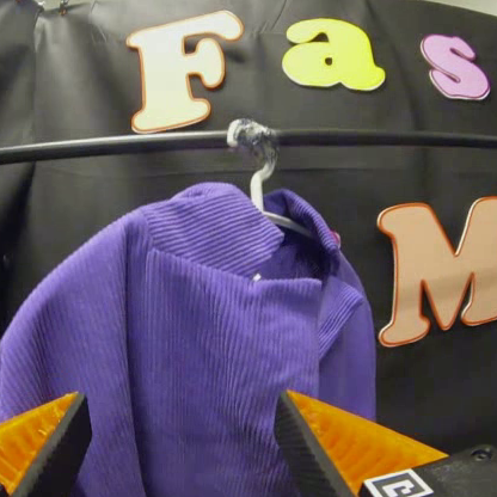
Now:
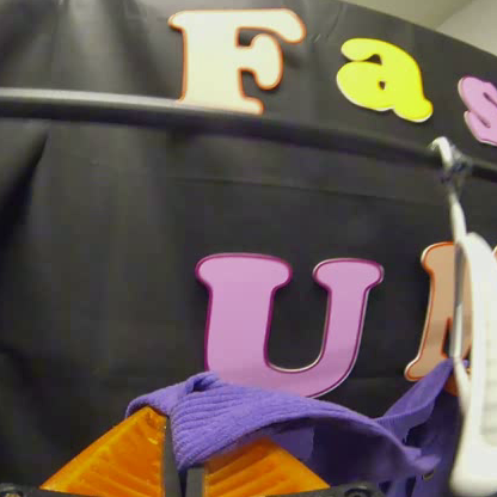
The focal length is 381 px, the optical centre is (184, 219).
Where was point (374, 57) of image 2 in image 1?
[320, 36]
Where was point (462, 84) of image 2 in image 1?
[425, 43]
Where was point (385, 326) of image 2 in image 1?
hidden
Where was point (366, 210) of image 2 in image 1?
[316, 183]
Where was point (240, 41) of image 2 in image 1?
[187, 48]
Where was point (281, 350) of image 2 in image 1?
hidden
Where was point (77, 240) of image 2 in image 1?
[68, 238]
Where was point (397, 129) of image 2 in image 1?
[348, 101]
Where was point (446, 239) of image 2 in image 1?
[404, 201]
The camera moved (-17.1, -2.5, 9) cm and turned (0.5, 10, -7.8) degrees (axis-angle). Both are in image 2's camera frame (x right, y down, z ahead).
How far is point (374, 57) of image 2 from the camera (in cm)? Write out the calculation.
In image 1: (320, 36)
Lens distortion: too large to triangulate
Depth ≈ 68.3 cm
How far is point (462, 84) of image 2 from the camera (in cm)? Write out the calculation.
In image 1: (425, 43)
Lens distortion: too large to triangulate
Depth ≈ 68.9 cm
